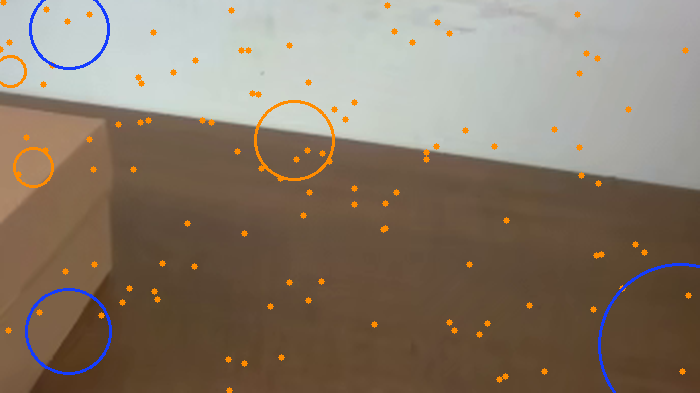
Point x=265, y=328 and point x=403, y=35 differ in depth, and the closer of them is point x=265, y=328.
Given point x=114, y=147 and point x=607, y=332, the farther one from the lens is point x=114, y=147.
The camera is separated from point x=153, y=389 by 31.8 centimeters.
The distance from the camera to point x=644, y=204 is 60.0 centimeters.
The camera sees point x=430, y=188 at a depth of 56.8 centimeters.
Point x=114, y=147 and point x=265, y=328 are 26.2 centimeters apart.
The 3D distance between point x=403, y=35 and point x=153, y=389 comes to 38.6 centimeters.
